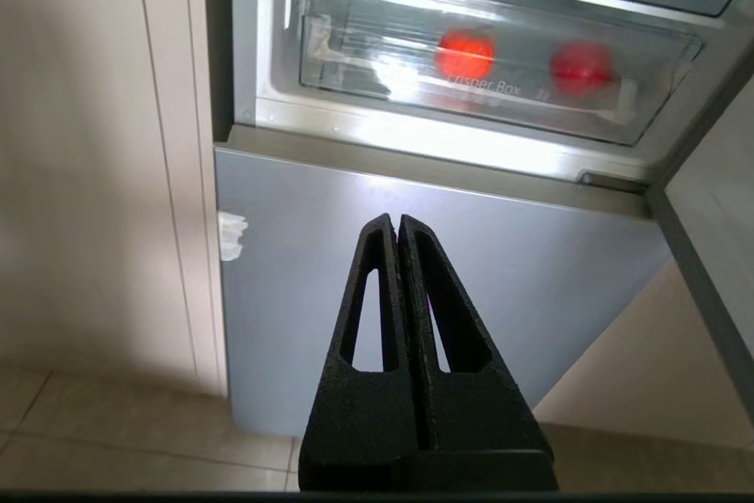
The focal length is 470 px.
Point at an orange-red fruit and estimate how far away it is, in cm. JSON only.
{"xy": [465, 55], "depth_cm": 57.0}
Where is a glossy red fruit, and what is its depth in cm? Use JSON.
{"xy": [582, 64], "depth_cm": 56.7}
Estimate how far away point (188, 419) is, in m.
1.15
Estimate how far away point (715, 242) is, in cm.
50.3
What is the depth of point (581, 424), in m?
1.18
